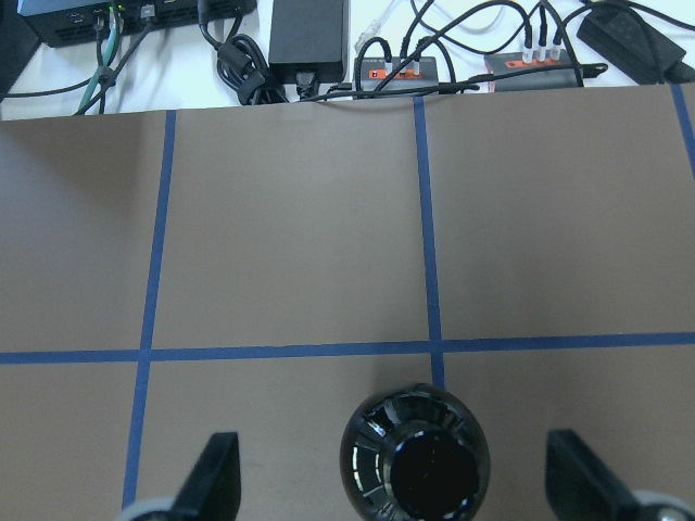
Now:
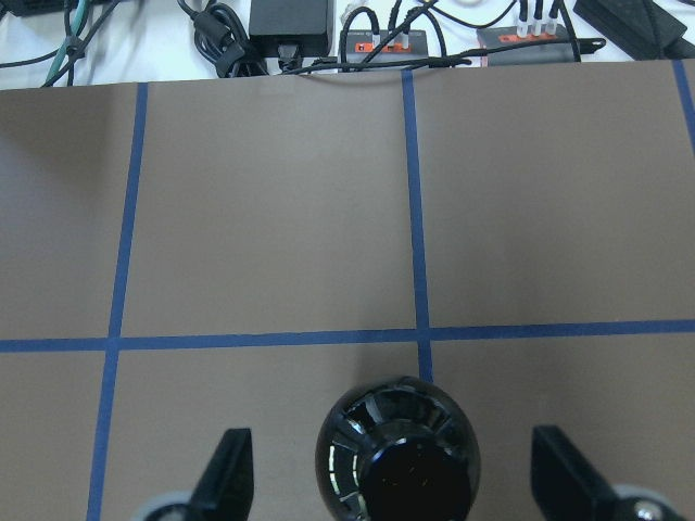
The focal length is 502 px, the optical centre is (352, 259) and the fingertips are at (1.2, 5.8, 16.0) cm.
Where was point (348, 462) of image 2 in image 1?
[370, 461]
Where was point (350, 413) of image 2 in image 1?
[370, 416]
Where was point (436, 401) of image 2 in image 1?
[449, 405]
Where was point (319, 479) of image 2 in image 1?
[344, 478]
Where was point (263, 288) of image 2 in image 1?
[284, 303]
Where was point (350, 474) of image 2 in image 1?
[373, 472]
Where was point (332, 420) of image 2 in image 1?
[354, 424]
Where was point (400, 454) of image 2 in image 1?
[420, 445]
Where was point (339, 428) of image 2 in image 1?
[361, 431]
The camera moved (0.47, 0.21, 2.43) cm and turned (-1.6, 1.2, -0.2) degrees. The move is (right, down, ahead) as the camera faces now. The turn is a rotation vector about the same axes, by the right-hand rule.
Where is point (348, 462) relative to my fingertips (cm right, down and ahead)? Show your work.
Same point in image 1: (370, 461)
Lens distortion: small
Without the rotation = (370, 461) rotated by (1.6, -1.2, 0.2) degrees = (359, 445)
Parallax in y = 445 − 462 = -17 px
Pixels from centre = 445 − 259 = 186 px
Depth = (focal length × move down − pixels from centre × move ahead) / parallax = (502 × 0.21 − 186 × 2.43) / (-17) = (105.42 − 451.98) / (-17) = -346.56 / (-17) = 20.4 cm
Right of the camera = (x − centre x) × depth / focal length = (348 − 352) × 20.4 / 502 = -0.2 cm
Down from the camera = (y − centre y) × depth / focal length = (462 − 259) × 20.4 / 502 = 8.2 cm
From the fingertips = (right, down, depth) − fingertips = (-0.2, 8.2, 20.4) − (1.2, 5.8, 16.0) = (-1.4, 2.4, 4.4) cm
Between the fingers? no
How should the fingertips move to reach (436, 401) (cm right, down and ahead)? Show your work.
Same point in image 1: (449, 405)
Lens distortion: small, but there's too little parallax to triangulate reliably
Estimated depth ≈ 21.4 cm
Right of the camera = (x − centre x) × depth / focal length = (436 − 352) × 21.4 / 502 = 3.6 cm
Down from the camera = (y − centre y) × depth / focal length = (401 − 259) × 21.4 / 502 = 6.1 cm
From the fingertips = (right, down, depth) − fingertips = (3.6, 6.1, 21.4) − (1.2, 5.8, 16.0) = (2.4, 0.3, 5.4) cm
Between the fingers? no
